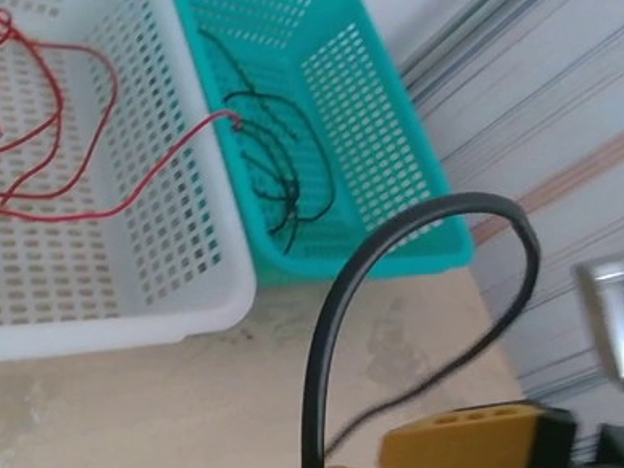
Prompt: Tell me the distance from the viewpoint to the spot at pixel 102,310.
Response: 43.9 centimeters

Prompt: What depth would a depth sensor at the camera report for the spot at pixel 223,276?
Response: 40.7 centimeters

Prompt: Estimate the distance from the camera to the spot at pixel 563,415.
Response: 23.9 centimeters

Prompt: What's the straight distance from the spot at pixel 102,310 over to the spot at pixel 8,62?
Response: 21.4 centimeters

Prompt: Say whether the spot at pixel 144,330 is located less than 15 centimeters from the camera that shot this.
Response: no

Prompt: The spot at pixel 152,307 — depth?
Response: 44.5 centimeters

